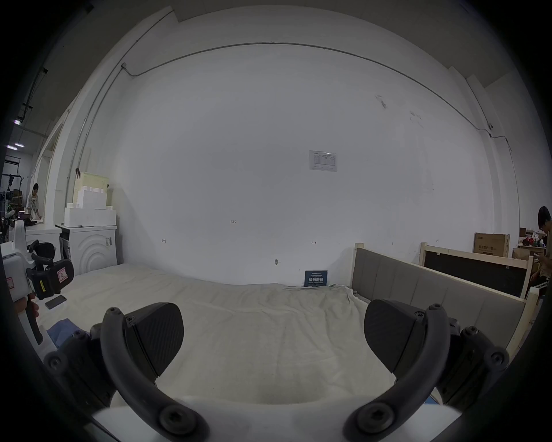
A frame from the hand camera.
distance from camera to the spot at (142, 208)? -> 1.20 m
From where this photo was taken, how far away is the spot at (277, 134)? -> 1.20 m
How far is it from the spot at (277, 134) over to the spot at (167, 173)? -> 1.01 m
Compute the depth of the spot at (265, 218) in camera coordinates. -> 1.20 m
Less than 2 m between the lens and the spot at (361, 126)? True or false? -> True
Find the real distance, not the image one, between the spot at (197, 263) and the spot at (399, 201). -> 1.83 m
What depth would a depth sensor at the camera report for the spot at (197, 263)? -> 1.19 m
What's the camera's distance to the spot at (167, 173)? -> 1.20 m
